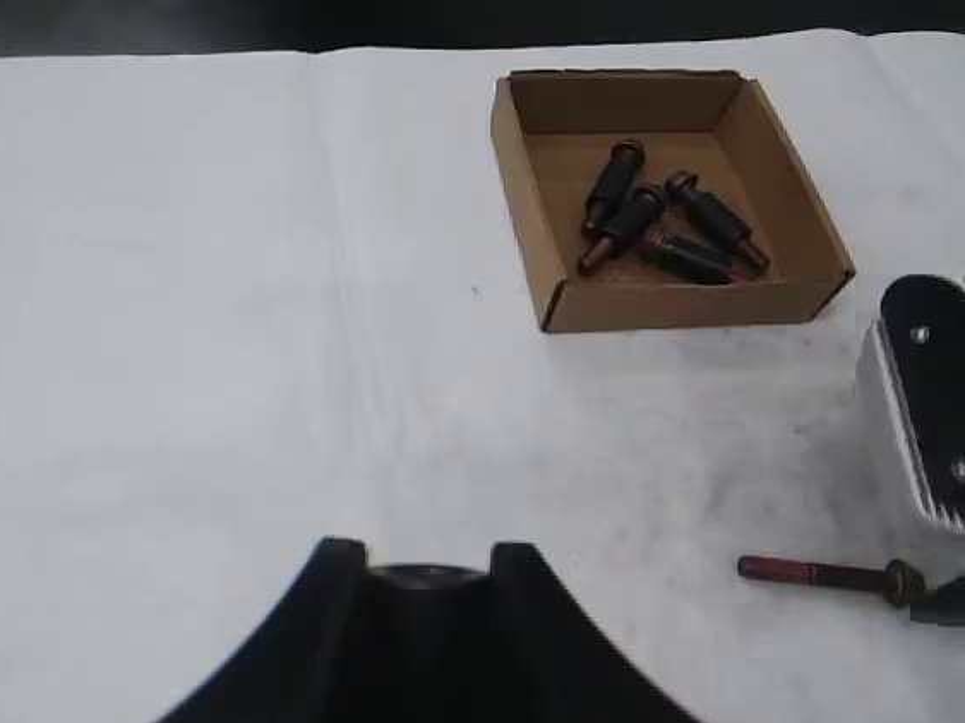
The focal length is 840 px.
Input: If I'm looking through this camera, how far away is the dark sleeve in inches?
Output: Roughly 4.1 inches
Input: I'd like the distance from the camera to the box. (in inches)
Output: Roughly 19.2 inches
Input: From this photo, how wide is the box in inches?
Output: Roughly 6.4 inches
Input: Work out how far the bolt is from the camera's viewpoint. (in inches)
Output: Roughly 14.1 inches
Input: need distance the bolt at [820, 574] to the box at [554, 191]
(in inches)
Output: Roughly 9.7 inches
